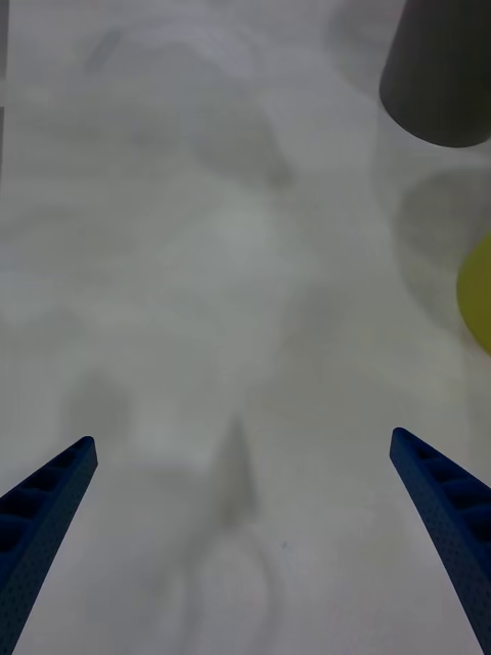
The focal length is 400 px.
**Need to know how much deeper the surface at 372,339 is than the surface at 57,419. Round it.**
around 2 inches

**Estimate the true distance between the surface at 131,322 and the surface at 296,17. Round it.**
around 20 inches

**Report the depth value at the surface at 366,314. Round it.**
around 15 inches

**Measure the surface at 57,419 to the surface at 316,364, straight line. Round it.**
around 8 inches

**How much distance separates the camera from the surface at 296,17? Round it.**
around 21 inches

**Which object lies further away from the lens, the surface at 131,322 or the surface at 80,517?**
the surface at 131,322

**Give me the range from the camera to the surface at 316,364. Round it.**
around 14 inches

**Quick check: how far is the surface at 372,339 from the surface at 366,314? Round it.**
around 1 inch

